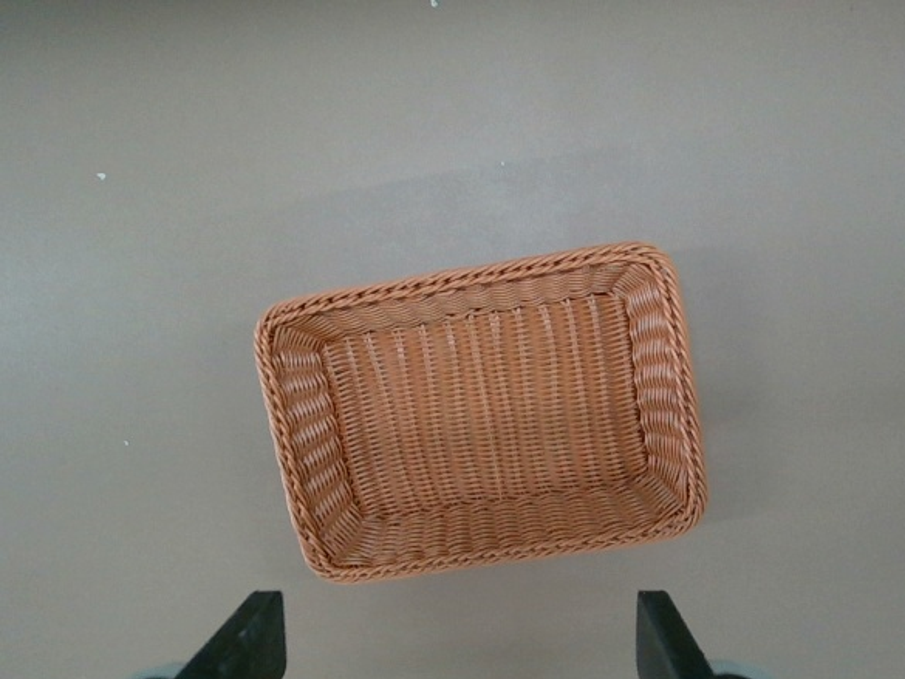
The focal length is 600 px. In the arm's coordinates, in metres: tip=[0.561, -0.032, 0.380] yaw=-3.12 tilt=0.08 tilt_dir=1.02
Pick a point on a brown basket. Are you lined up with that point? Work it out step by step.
Brown basket: at (489, 413)
Going straight down, the gripper lands at: (507, 381)
Gap right in the image ≈ -0.017 m
Gap up in the image ≈ -0.030 m
Image right, in the arm's axes = (cos(yaw), sin(yaw)) = (cos(-3.12), sin(-3.12)) = (-1.000, -0.022)
Image up, in the arm's axes = (-sin(yaw), cos(yaw)) = (0.022, -1.000)
Move = gap right × image right + gap up × image up = -0.017 × (-1.000, -0.022) + (-0.030) × (0.022, -1.000) = (0.016, 0.030) m
Goal = tip + move = (0.561, -0.032) + (0.016, 0.030) = (0.577, -0.002) m
Length of the move = √(0.016² + 0.030²) = 0.034 m
Lined up (within 0.02 m)? 0.034 ≥ 0.02, so no
